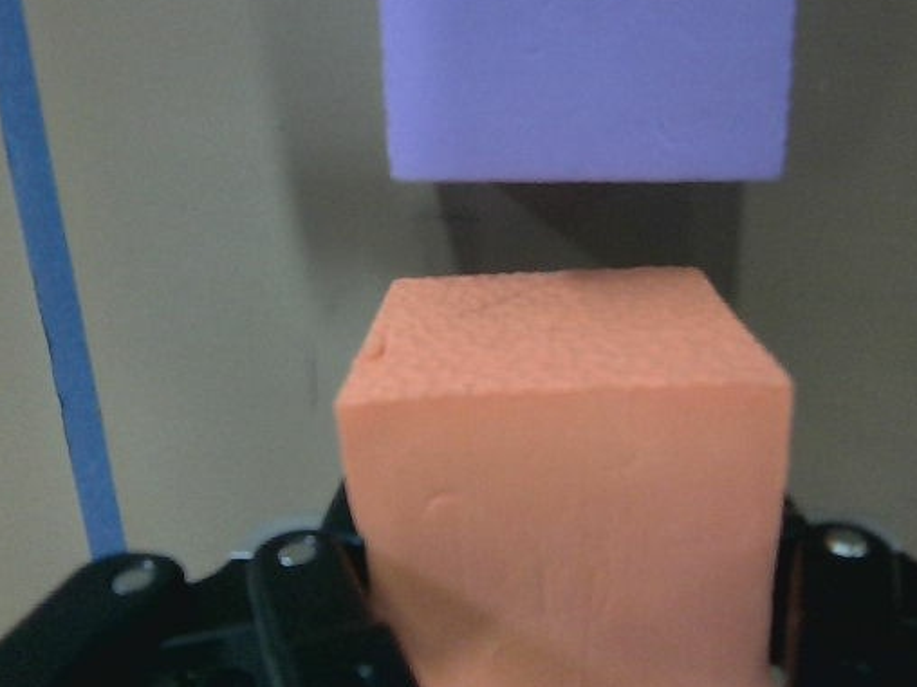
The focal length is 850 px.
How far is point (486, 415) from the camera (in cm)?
10.9
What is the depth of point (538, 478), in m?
0.111
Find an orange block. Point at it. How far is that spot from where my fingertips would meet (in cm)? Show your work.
Where the fingertips would meet: at (552, 463), depth ≈ 15.9 cm
Orange block: at (567, 440), depth ≈ 10.9 cm
Forward = object depth - fingertip depth = 10.9 - 15.9 = -5.0 cm
Right of the fingertips ≈ -0.2 cm
Down from the fingertips ≈ -1.5 cm
Total distance = √(forward² + right² + down²) = √((-5.0)² + (-0.2)² + (-1.5)²) = 5.2 cm
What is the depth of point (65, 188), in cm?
19.4
